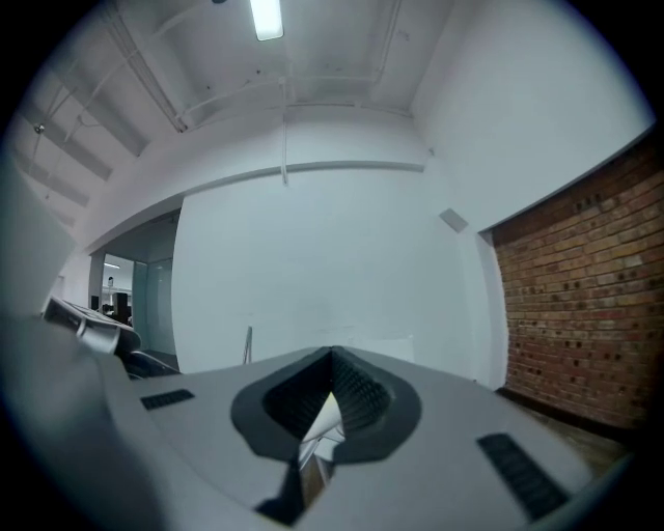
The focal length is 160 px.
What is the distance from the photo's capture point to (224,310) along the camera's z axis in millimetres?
931

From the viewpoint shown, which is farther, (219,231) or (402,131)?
(402,131)

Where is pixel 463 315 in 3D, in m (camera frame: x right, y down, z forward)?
(1.003, 0.378, 0.972)

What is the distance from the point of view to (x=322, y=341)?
36.16 inches

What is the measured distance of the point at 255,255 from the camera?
101.3 centimetres

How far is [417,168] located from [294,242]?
1.286m

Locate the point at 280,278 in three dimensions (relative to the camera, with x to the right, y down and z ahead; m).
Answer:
(-0.339, 0.076, 0.989)

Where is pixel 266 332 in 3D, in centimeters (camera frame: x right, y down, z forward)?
(-42.6, 42.1, 91.8)

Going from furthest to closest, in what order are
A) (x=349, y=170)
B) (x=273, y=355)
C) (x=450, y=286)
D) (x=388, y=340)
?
1. (x=349, y=170)
2. (x=450, y=286)
3. (x=273, y=355)
4. (x=388, y=340)

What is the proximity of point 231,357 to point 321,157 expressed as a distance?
1.652 metres

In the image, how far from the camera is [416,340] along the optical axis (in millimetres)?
932

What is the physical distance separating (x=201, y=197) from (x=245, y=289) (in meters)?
0.993

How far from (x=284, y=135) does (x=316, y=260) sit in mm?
1268

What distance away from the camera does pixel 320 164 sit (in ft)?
3.763

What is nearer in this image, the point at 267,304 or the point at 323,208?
the point at 267,304

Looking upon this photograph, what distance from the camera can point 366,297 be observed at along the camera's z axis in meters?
0.983

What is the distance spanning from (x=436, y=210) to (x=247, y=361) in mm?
1827

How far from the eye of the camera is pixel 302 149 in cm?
115.4

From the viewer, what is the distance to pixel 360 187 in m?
1.150

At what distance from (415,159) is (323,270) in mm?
1315

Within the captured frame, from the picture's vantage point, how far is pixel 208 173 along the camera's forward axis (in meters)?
1.102

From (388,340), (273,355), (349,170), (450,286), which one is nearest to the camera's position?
(388,340)

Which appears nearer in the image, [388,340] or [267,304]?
[388,340]
